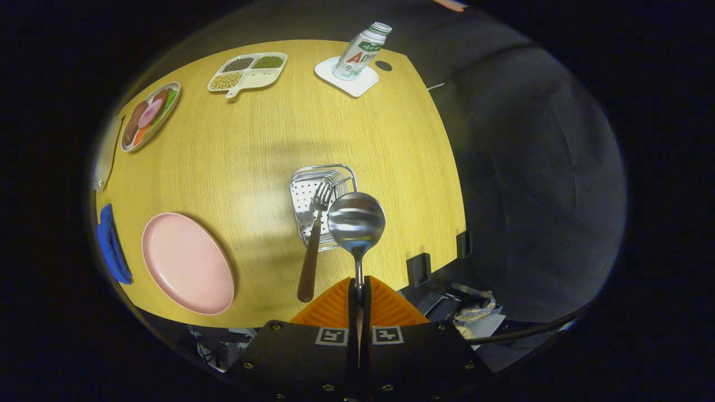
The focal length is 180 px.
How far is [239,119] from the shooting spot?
0.800 ft

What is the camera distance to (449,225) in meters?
0.460

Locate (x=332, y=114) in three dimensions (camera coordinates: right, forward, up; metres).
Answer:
(-0.061, 0.326, 0.220)

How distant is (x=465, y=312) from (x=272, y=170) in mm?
1291

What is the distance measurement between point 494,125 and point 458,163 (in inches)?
11.17

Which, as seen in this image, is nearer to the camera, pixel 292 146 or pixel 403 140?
pixel 292 146

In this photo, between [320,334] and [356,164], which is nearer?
[320,334]

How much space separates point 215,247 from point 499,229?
1.003 metres

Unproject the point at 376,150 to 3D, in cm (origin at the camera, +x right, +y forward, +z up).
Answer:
(3.0, 36.4, 13.9)

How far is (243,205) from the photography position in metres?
0.251

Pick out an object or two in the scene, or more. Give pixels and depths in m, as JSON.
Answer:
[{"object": "white square coaster", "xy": [357, 87], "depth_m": 0.343}]

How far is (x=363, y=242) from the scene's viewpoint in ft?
0.447

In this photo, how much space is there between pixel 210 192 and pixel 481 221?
3.284ft

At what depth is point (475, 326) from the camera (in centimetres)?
82.7

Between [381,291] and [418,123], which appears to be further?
[418,123]

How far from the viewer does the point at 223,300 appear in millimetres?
207

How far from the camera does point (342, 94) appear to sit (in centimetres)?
33.9

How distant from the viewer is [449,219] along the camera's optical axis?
45.9 cm
